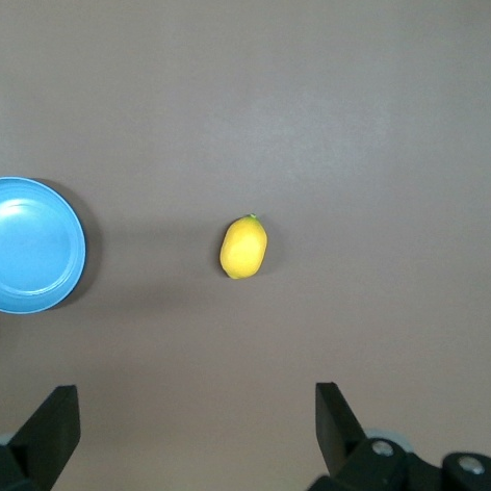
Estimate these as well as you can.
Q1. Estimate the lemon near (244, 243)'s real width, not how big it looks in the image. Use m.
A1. roughly 0.059 m

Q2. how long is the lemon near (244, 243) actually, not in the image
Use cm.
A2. My estimate is 9.2 cm.

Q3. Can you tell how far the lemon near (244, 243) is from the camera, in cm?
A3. It's about 54.4 cm away.

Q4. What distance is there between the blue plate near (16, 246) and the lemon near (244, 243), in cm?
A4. Approximately 33.9 cm.

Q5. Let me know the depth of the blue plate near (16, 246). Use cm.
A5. About 59.2 cm from the camera.

